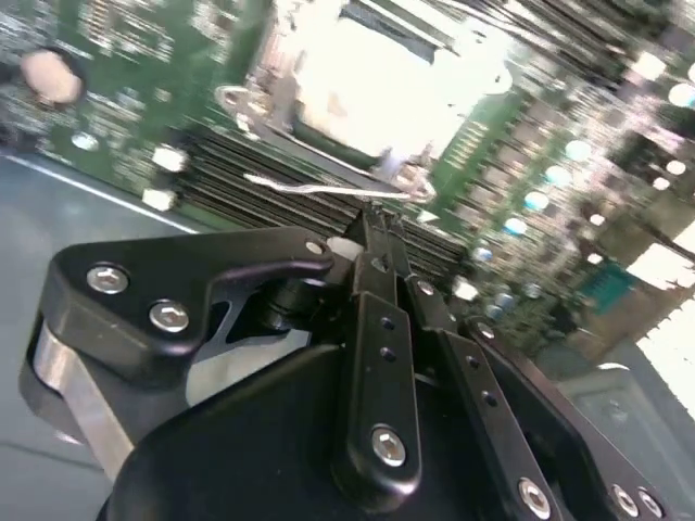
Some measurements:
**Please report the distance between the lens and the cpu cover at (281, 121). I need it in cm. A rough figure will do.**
18 centimetres

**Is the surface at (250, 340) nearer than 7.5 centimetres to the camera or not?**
no

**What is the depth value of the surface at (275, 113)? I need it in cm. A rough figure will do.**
17 centimetres

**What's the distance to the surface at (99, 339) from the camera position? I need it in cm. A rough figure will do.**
7 centimetres

